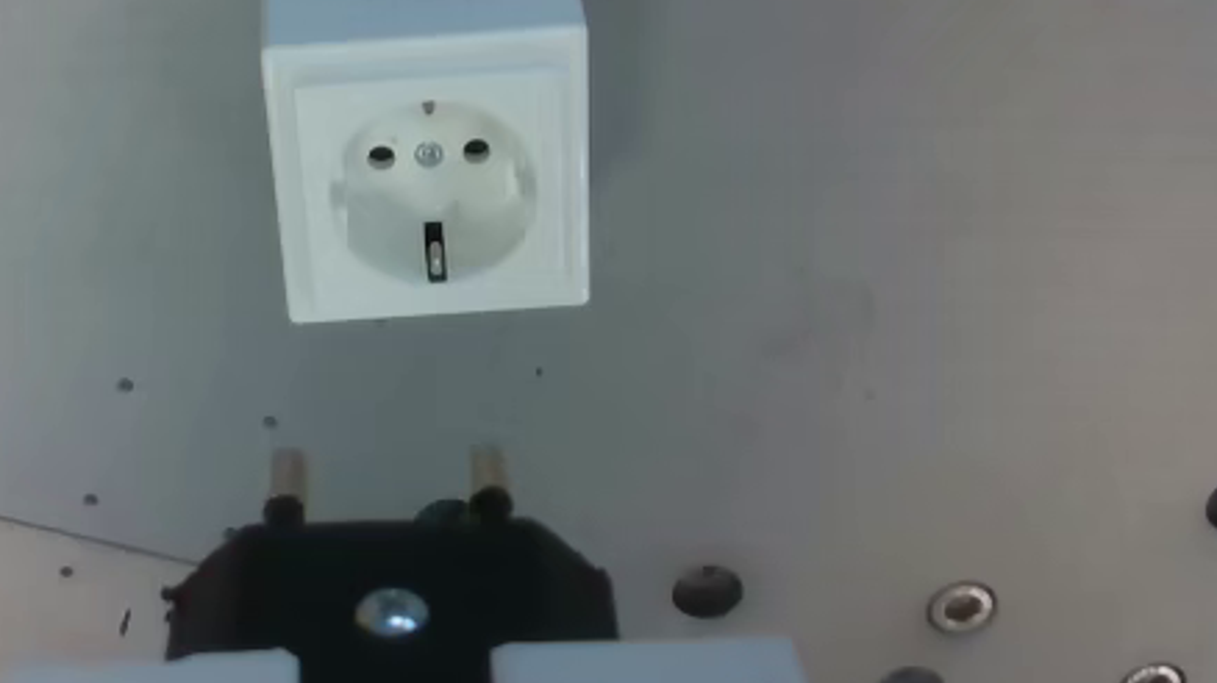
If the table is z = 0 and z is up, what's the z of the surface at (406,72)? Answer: 5 centimeters
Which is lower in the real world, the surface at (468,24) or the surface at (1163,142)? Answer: The surface at (1163,142)
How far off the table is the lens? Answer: 33 centimeters
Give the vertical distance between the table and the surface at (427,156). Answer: 3 centimeters
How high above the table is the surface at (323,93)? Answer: 5 centimeters
